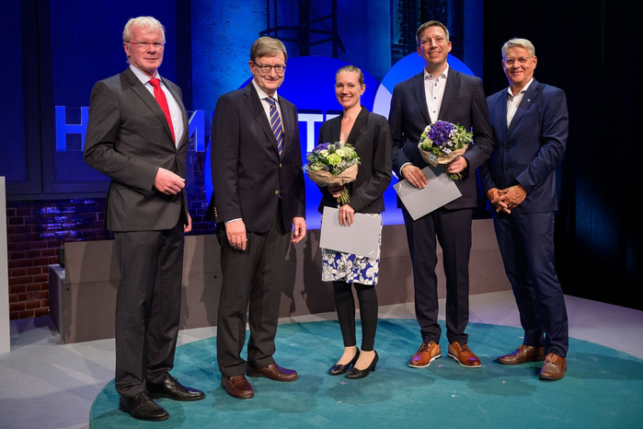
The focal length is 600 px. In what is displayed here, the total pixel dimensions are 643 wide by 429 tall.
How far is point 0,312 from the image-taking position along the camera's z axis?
13.8 feet

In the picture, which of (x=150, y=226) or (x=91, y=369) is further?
(x=91, y=369)

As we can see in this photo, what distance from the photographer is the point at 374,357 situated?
3.58 metres

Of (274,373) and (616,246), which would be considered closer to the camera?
(274,373)

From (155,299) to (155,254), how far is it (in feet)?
0.86

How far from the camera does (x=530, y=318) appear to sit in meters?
3.77

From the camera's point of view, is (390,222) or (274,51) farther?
(390,222)

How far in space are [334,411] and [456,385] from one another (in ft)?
2.59

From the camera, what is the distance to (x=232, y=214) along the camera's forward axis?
3.11 m

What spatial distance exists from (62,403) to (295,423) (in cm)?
134

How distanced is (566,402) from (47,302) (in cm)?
444

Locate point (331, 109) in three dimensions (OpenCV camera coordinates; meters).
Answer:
(0.10, -1.05, 5.98)

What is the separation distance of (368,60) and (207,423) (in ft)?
16.0

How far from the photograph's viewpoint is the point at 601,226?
223 inches

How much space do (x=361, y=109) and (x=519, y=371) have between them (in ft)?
6.01

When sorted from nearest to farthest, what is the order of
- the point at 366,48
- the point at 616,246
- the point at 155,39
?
the point at 155,39 → the point at 616,246 → the point at 366,48

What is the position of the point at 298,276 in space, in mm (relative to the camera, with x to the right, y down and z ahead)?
(-196, 530, 5109)

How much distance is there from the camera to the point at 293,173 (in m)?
3.42

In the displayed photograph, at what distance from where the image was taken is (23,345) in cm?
438

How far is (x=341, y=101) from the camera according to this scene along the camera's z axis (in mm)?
3445

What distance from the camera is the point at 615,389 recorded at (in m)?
3.28

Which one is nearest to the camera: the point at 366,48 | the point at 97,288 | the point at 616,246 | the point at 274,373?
the point at 274,373

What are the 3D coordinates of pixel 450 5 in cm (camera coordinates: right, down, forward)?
(152, -246, 705)
